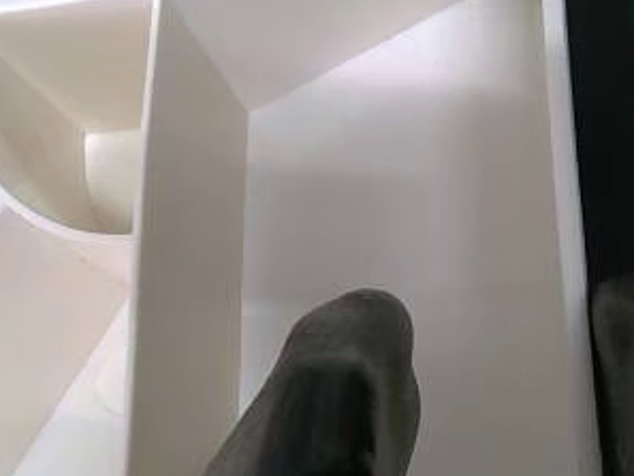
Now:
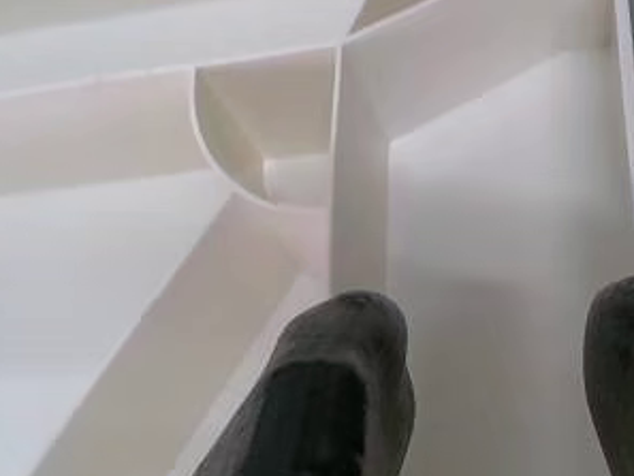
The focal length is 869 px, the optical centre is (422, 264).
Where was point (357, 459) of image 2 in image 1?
on the gripper
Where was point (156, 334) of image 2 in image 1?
out of view
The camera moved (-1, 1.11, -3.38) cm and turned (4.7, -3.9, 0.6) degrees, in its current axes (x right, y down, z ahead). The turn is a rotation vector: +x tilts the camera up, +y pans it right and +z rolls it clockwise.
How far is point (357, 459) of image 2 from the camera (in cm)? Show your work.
In image 1: it moves with the camera, so can't triangulate
Depth: about 6.8 cm
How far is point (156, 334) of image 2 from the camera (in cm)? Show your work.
In image 1: out of view, so can't triangulate
Depth: about 14.9 cm
